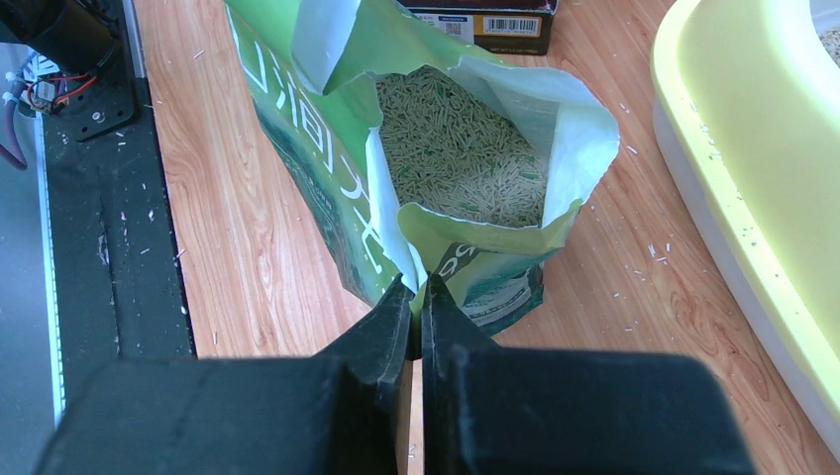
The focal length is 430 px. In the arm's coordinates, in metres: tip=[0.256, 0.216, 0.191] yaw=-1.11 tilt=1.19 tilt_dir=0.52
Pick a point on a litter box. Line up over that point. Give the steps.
Litter box: pixel (745, 71)
Spot straight below the gripper: (442, 330)
Offset right in the picture ≈ 0.159 m
Offset up in the picture ≈ 0.109 m
Picture right, in the arm's axes = (cos(yaw), sin(yaw)) = (cos(-1.11), sin(-1.11)) = (0.445, -0.896)
Picture up, in the arm's axes = (-sin(yaw), cos(yaw)) = (0.896, 0.445)
Move = offset right × picture right + offset up × picture up = 0.159 × (0.445, -0.896) + 0.109 × (0.896, 0.445) = (0.168, -0.094) m
Goal = tip + move = (0.256, 0.216) + (0.168, -0.094) = (0.424, 0.122) m
Distance to move = √(0.168² + (-0.094)²) = 0.193 m
Lined up already (within 0.02 m)? 0.193 ≥ 0.02, so no
